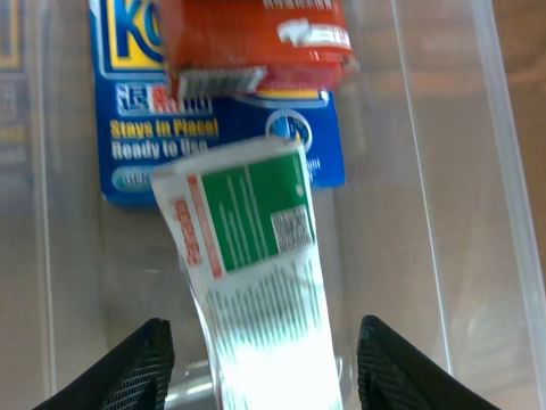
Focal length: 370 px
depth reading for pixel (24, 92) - 16.2 centimetres.
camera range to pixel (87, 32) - 17.3 centimetres.
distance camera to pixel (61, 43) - 17.0 centimetres.
